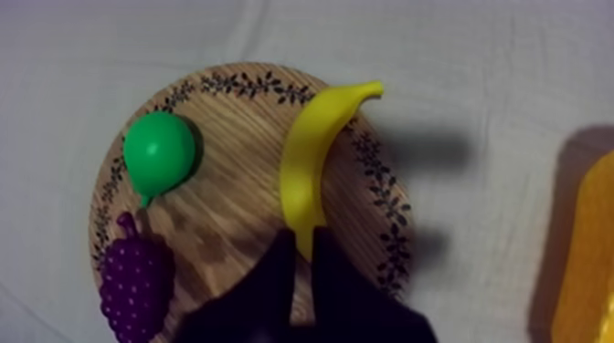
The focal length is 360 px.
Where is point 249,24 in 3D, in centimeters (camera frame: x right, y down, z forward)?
(-6.5, -14.4, 31.8)

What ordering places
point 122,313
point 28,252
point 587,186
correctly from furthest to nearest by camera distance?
point 28,252 → point 122,313 → point 587,186

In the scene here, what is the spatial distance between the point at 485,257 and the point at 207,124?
262mm

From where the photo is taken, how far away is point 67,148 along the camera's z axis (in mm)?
335

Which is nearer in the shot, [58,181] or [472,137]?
[472,137]

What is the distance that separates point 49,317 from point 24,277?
0.221 feet

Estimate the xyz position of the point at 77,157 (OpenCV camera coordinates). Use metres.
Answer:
(-0.268, -0.017, 0.330)

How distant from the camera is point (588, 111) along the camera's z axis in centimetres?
26.0

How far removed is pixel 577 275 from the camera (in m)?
0.207

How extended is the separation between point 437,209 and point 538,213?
3.64 inches

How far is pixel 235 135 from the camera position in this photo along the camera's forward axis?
300mm

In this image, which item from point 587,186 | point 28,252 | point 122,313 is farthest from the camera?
point 28,252

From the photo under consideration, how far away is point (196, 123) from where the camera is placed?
0.305 metres

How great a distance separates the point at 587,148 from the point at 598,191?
8.1cm

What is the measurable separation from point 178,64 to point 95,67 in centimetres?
12.4

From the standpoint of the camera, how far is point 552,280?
0.245 metres

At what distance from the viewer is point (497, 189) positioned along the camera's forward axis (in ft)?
0.867

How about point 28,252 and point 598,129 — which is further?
point 28,252

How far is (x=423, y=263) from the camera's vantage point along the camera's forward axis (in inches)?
10.43

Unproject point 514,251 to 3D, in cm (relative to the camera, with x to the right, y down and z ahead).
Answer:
(16.2, 6.5, 25.5)

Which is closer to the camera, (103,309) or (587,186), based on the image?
(587,186)

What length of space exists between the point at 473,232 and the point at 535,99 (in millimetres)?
133

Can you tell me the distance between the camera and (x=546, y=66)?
0.891ft
